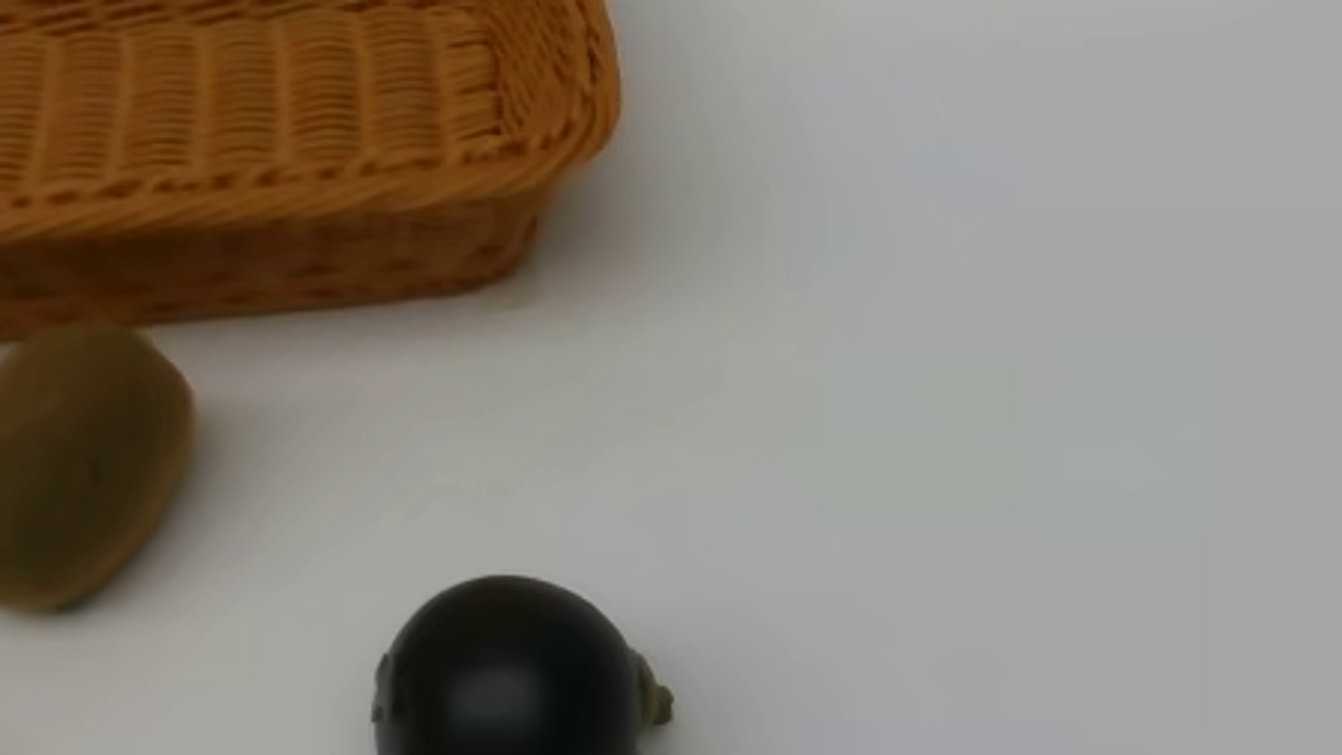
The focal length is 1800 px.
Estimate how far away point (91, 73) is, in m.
0.598
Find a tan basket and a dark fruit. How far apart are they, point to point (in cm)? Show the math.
Tan basket: pixel (289, 64), depth ≈ 60.4 cm
Dark fruit: pixel (513, 708), depth ≈ 38.6 cm
Difference in the image plane ≈ 22.0 cm
Depth difference = 60.4 - 38.6 = 21.8 cm
Distance = √(difference in the image plane² + depth difference²) = √(22.0² + 21.8²) = 31.0 cm
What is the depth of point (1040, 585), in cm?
47.8
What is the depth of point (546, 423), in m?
0.514
